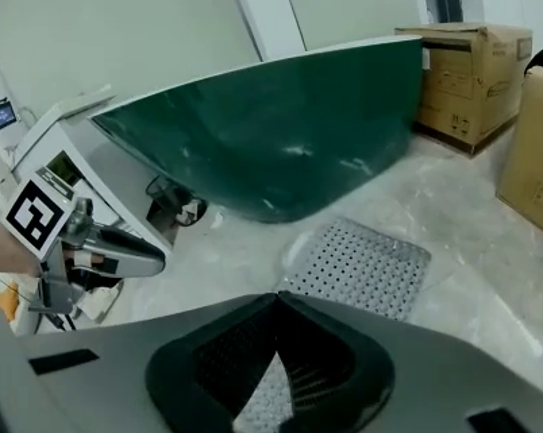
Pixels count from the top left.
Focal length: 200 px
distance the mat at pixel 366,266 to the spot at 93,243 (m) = 0.63
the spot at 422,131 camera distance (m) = 0.86
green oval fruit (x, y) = can't see any green oval fruit
